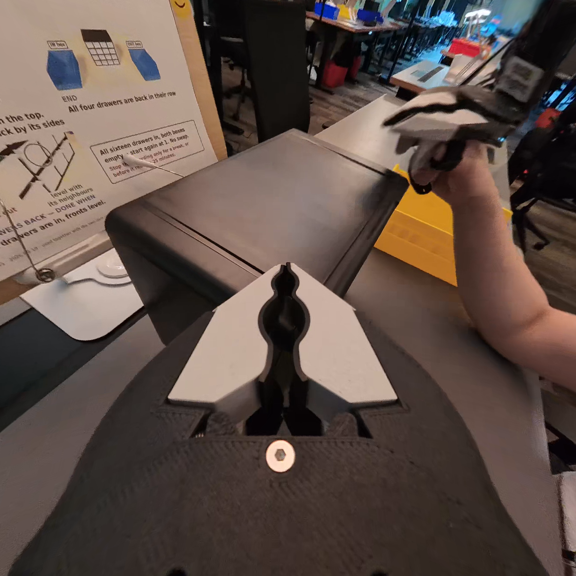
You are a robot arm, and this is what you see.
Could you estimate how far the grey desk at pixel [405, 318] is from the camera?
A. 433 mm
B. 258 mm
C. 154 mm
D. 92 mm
A
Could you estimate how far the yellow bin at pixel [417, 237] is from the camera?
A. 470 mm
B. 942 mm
A
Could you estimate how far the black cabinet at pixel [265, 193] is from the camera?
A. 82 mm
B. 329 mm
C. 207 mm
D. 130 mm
C
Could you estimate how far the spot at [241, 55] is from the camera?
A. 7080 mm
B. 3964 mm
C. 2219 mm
C
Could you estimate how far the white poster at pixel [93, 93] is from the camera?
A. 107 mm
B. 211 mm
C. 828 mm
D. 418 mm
B
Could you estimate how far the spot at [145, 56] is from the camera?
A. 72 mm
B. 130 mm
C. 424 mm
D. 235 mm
D
